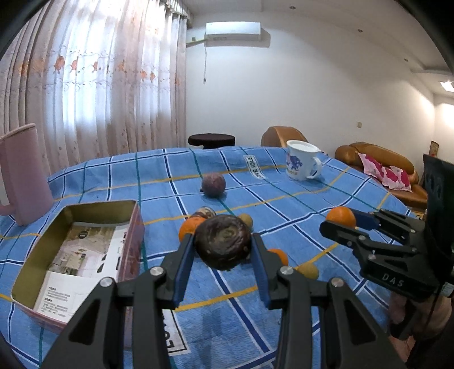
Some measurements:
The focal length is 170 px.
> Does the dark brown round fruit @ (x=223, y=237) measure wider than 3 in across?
No
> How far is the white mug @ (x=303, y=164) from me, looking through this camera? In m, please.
About 0.436 m
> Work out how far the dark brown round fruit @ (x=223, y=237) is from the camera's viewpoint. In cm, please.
About 10.9 cm
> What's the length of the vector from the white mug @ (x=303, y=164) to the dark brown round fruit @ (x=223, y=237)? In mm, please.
About 411 mm
